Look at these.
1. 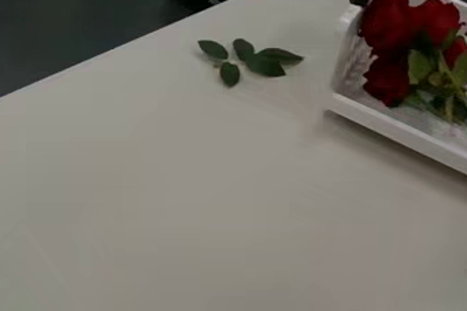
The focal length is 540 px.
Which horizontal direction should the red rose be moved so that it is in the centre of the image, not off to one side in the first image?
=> Left
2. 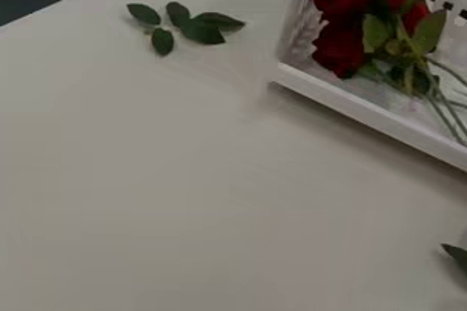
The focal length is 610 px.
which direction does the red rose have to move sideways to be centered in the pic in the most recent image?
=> Left
